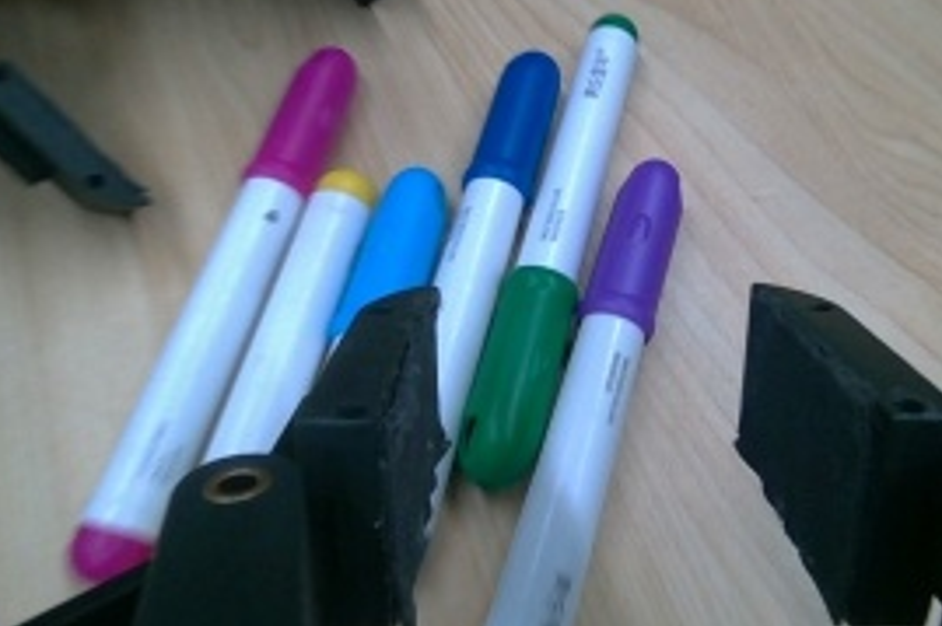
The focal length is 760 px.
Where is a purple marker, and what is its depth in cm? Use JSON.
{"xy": [537, 603], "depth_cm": 13.3}
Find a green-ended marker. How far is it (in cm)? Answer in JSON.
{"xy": [520, 368], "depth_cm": 15.5}
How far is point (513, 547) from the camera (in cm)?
14.1
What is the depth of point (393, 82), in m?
0.21
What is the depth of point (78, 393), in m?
0.16
